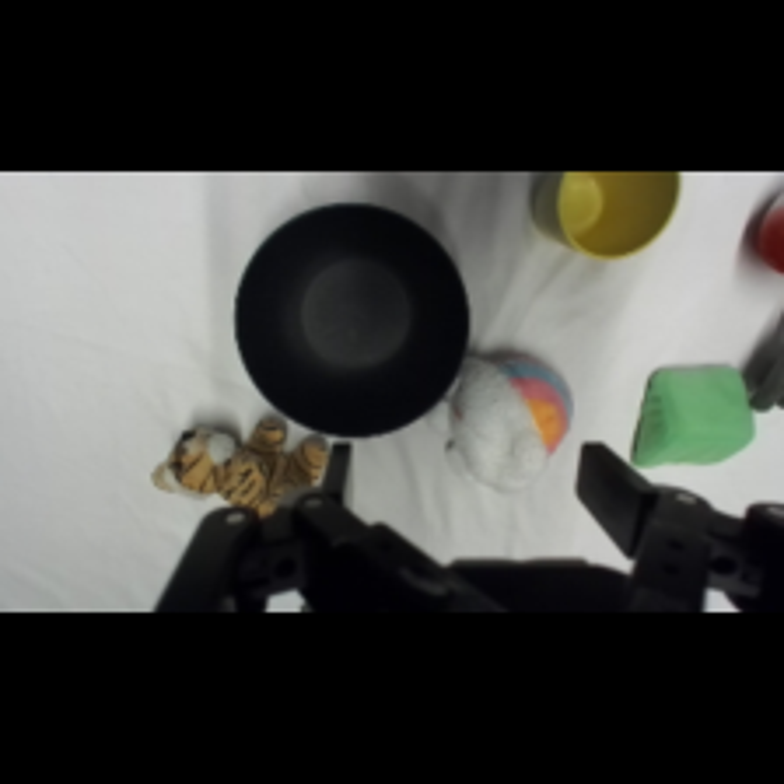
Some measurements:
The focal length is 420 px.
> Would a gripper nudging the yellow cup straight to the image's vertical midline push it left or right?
left
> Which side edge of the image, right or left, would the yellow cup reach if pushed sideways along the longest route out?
left
